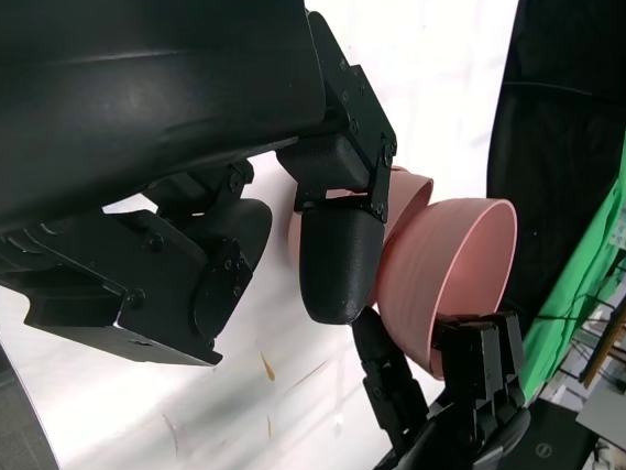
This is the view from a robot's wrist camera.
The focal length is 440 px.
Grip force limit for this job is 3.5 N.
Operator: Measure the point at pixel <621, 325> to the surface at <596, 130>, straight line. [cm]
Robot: The actual distance between the point at pixel <621, 325> and the surface at <596, 130> is close to 58.8 cm.
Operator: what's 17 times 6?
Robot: 17 times 6 is 102.
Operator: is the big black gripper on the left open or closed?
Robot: Open, gap between fingers
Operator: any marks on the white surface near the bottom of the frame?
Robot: Yes, it has a few thin brownish streaks on it.
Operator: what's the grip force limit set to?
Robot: The grip force limit is 3.5 N.
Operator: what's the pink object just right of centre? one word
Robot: Bowl
